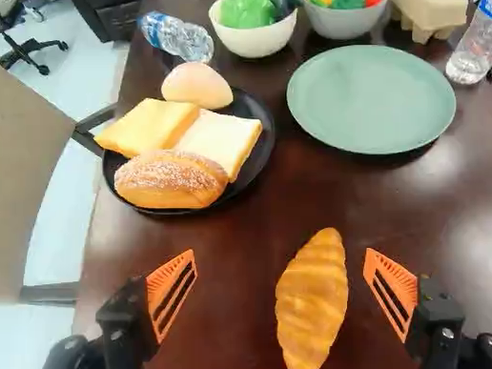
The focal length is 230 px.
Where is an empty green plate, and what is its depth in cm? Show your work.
Location: (371, 99)
Opposite edges: (286, 100), (456, 100)
Size in the image = 456 - 286 = 170 px
Real size ≈ 25.6 cm
Depth = focal length × real size / size in the image = 230 × 25.6 / 170 = 34.6 cm
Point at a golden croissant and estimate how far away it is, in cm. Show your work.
Location: (311, 302)
Opposite edges: (275, 305), (347, 305)
Size in the image = 347 - 275 = 72 px
Real size ≈ 6.7 cm
Depth = focal length × real size / size in the image = 230 × 6.7 / 72 = 21.4 cm
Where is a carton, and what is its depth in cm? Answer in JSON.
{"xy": [430, 4], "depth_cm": 39.3}
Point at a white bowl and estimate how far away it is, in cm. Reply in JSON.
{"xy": [255, 40], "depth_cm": 40.2}
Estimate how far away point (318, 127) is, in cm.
34.3
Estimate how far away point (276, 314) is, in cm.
21.2
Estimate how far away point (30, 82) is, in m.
1.785
